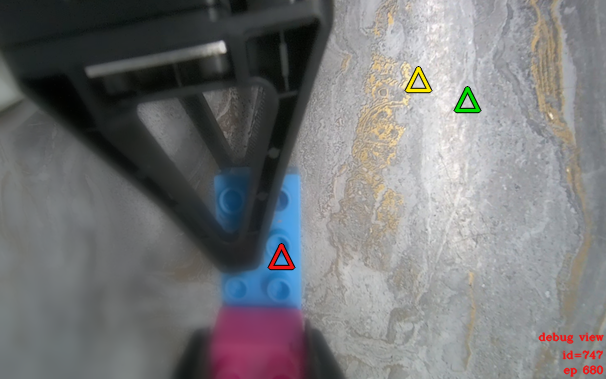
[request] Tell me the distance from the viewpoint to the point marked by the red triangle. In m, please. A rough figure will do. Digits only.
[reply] 0.10
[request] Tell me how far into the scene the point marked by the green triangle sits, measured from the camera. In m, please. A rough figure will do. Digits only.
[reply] 0.17
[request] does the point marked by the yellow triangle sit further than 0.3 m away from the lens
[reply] no
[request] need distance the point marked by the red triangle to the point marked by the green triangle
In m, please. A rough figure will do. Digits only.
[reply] 0.14
